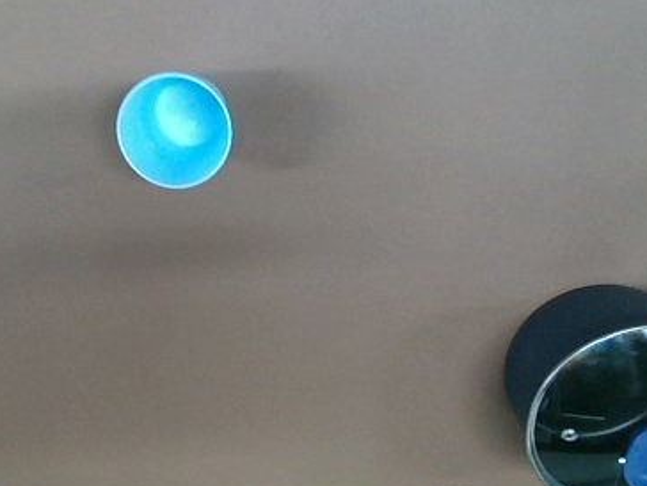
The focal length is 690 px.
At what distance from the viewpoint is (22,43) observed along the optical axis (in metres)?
0.51

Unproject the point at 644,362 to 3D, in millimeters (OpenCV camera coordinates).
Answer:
(255, 95, 562)

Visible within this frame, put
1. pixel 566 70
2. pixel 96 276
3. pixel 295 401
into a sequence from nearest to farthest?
pixel 566 70
pixel 96 276
pixel 295 401

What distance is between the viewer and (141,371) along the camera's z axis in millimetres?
605

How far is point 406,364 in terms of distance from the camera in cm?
61.1

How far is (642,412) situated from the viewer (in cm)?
58.1

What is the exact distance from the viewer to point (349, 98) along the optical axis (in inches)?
20.85

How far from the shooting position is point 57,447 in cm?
63.1

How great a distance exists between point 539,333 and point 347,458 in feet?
0.70

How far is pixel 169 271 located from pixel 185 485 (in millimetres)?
223

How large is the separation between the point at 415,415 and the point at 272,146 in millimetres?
277

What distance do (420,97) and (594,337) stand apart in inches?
8.66

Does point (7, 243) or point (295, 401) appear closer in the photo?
point (7, 243)

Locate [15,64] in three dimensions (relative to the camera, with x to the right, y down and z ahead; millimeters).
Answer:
(-235, -136, 511)

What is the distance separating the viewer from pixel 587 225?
1.874 ft

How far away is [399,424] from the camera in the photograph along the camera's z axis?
63.2 centimetres

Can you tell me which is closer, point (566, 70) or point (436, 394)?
point (566, 70)

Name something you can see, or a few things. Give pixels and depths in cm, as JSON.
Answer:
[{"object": "saucepan", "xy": [630, 405], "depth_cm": 57.9}, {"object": "blue cup", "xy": [173, 130], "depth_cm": 52.0}]
